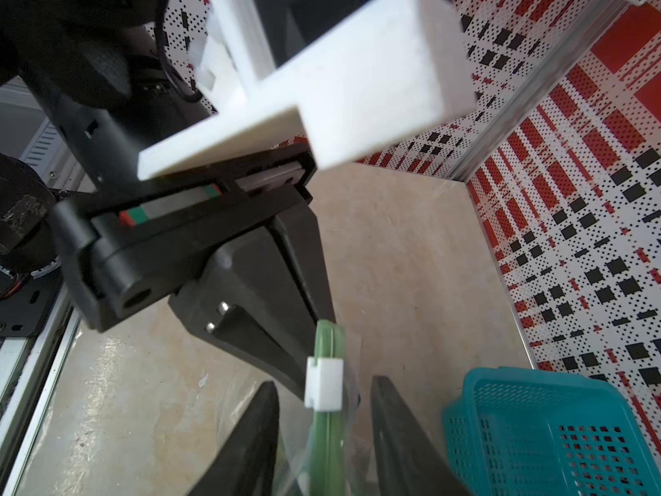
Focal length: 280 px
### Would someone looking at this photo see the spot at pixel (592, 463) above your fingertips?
no

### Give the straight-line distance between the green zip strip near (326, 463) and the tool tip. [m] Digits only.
0.016

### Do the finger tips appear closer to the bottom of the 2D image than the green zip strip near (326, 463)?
no

